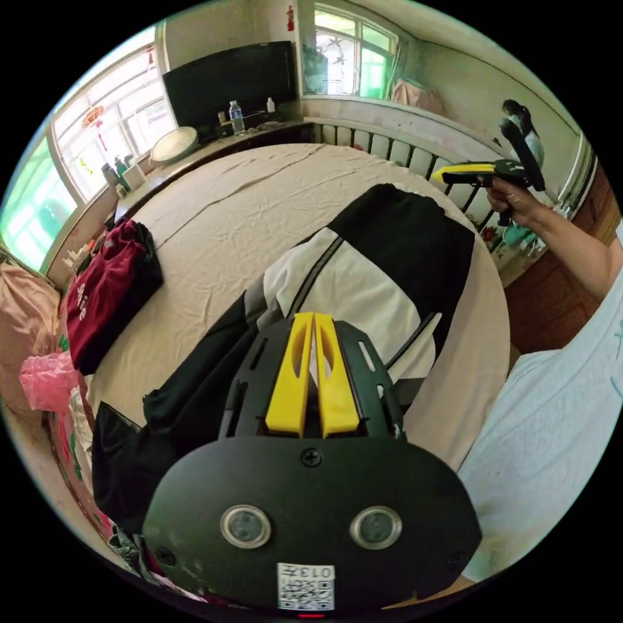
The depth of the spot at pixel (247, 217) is 44.2 centimeters.
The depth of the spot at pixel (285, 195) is 48.5 centimeters.
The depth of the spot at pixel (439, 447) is 21.2 centimeters.
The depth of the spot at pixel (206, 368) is 22.0 centimeters.
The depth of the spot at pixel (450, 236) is 32.0 centimeters.
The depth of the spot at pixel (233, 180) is 56.0 centimeters.
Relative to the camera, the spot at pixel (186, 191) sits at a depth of 57.4 centimeters.
